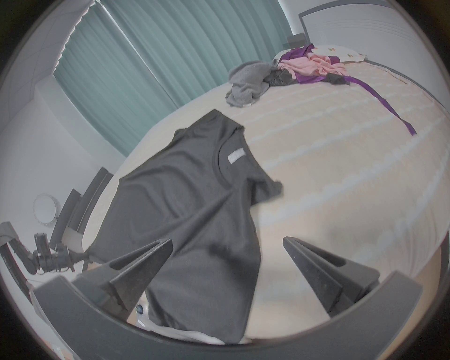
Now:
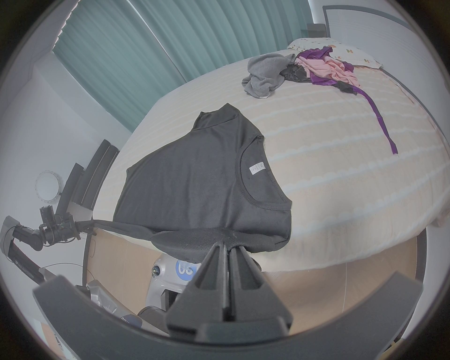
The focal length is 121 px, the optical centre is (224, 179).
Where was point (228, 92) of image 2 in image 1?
[212, 108]
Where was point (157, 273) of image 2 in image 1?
[141, 313]
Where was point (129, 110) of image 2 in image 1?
[125, 138]
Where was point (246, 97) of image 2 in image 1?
[230, 109]
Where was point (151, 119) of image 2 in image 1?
[141, 145]
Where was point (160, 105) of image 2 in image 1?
[151, 131]
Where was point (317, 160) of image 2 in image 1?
[327, 160]
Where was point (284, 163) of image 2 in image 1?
[279, 172]
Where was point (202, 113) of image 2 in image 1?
[181, 130]
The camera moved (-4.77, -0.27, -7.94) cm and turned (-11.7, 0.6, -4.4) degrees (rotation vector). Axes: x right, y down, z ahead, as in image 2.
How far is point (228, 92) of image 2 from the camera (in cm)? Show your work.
Same point in image 1: (212, 108)
Lens distortion: too large to triangulate
Estimated depth ~ 49.4 cm
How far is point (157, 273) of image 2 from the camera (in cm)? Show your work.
Same point in image 1: (141, 313)
Lens distortion: too large to triangulate
Estimated depth ~ 37.7 cm
